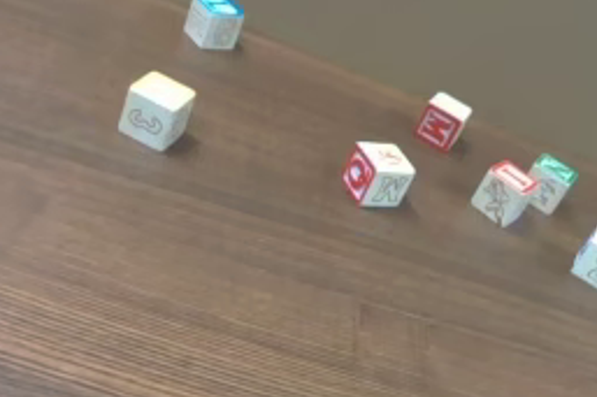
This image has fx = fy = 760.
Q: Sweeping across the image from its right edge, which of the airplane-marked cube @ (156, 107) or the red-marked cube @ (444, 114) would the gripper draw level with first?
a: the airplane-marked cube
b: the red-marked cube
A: b: the red-marked cube
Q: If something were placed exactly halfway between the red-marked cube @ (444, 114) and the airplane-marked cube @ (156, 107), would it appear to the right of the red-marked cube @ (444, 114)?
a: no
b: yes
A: a: no
